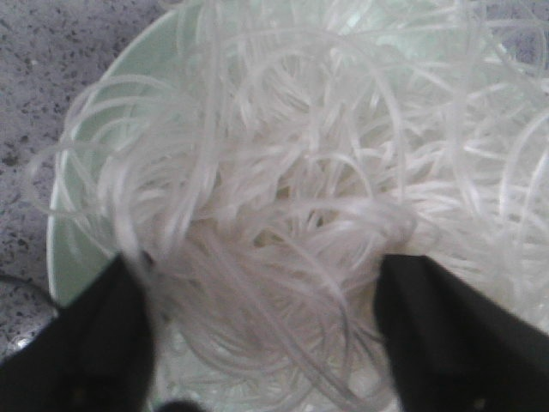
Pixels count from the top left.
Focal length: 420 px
- Can you tell how far the point at (207,191) is from the camera? A rough figure will do. Spell it out.
- twelve centimetres
- In this picture, how far from the camera is the point at (518,196)? A rough figure will do. Spell it out.
- fourteen centimetres
- which one closer to camera, the point at (332,99) or the point at (85,380)?
- the point at (85,380)
- Distance of the point at (72,65) from the lens? A rough figure will do. Spell it out.
- fourteen centimetres
